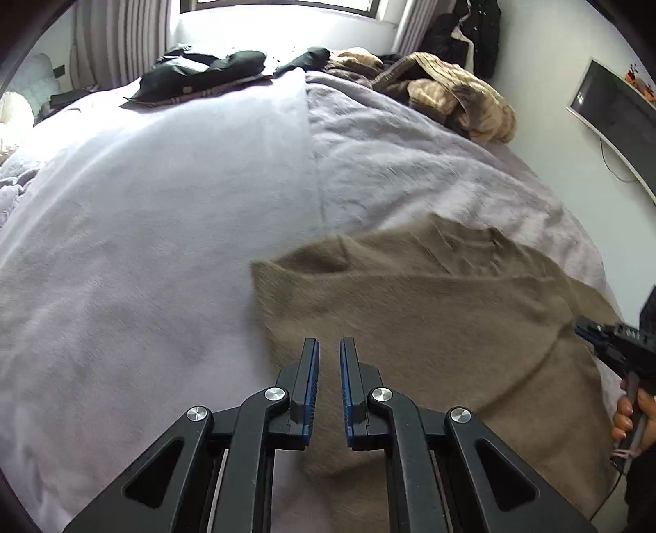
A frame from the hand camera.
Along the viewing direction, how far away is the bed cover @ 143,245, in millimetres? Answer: About 177 millimetres
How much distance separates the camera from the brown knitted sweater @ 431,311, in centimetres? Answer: About 20.0 centimetres
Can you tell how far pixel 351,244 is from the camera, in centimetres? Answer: About 22.1 centimetres
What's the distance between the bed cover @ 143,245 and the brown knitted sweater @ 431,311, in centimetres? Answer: About 25.7 centimetres
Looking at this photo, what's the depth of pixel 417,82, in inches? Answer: About 19.4 inches
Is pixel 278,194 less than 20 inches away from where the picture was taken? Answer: Yes
